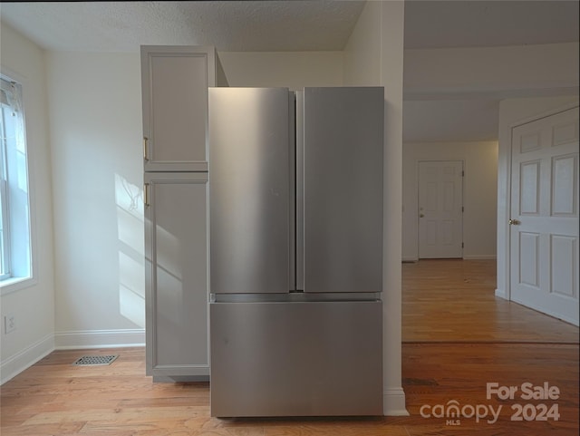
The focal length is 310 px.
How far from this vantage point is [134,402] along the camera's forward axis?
1.79m

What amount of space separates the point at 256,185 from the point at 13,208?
6.16ft

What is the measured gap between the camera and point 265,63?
2428 mm

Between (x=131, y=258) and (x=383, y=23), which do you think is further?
(x=131, y=258)

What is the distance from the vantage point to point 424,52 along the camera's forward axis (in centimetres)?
243

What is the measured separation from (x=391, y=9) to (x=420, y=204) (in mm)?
5128

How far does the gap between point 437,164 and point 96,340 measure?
20.1 feet

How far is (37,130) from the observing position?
2.29 m

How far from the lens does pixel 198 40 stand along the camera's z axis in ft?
7.32

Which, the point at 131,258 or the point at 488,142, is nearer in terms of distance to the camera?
the point at 131,258

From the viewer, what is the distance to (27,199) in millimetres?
2191

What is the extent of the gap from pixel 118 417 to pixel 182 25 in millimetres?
2349

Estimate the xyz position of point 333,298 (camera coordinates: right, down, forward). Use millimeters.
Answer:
(221, 405, 1571)

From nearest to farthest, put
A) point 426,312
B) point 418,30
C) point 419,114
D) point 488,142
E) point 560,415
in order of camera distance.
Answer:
point 560,415 → point 418,30 → point 426,312 → point 419,114 → point 488,142

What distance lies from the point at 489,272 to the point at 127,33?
5.62 meters

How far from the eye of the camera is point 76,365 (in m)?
2.18

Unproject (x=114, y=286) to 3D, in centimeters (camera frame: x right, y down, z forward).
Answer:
(-137, 54, 245)

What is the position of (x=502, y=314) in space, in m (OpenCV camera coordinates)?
(2.06, 0.93, 3.03)

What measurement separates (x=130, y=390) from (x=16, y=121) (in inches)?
77.3

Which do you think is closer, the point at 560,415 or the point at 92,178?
the point at 560,415

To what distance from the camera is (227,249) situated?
1545 mm

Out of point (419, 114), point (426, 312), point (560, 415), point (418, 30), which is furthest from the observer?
point (419, 114)

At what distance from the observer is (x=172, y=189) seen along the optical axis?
1863 mm
